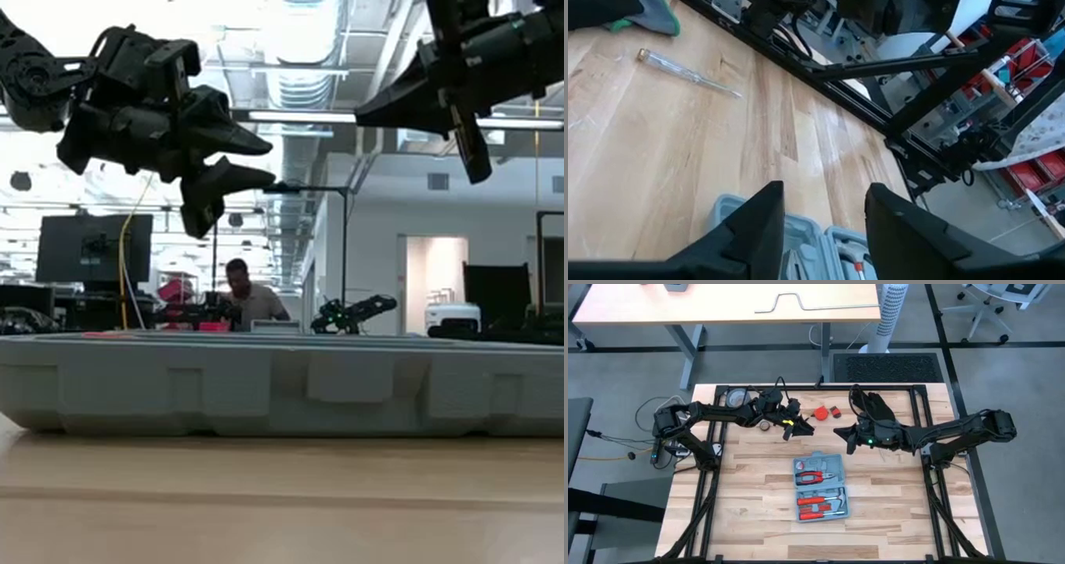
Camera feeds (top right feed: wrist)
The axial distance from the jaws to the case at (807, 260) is 0.155 m.
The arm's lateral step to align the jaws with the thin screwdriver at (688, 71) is 0.141 m to the left.
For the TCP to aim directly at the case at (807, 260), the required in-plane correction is 0.002 m to the left and 0.154 m down.
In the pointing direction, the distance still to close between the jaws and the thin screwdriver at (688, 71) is 0.301 m.
